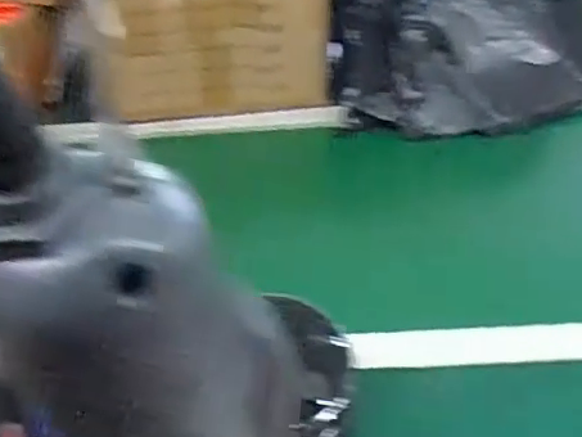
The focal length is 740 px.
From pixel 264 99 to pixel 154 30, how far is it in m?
0.157

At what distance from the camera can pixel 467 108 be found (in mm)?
876

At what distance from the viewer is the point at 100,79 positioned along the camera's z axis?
895 millimetres

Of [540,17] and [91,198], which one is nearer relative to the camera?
[91,198]

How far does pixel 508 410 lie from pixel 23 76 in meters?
0.751

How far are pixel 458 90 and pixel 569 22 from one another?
0.207 meters

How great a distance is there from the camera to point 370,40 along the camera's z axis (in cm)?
88.8

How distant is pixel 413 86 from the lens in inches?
34.68

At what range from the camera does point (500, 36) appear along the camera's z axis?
0.908 m

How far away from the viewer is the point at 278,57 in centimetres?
90.3

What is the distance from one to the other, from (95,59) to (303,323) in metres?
0.549

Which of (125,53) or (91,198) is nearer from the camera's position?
(91,198)

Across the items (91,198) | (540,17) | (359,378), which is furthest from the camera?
(540,17)

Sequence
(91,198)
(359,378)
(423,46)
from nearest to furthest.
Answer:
1. (91,198)
2. (359,378)
3. (423,46)

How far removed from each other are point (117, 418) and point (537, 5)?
0.958 meters

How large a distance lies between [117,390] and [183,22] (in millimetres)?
815

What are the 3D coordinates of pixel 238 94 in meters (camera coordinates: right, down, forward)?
(-0.066, -0.154, 0.912)

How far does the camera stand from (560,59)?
3.045 feet

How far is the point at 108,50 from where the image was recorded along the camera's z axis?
2.884 ft

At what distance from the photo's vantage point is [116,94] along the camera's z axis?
892mm

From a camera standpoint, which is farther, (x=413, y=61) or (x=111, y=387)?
(x=413, y=61)

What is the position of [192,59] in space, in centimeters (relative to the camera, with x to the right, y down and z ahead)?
(-12.0, -19.3, 88.8)

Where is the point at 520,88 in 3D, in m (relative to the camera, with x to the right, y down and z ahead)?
(0.282, -0.160, 0.911)
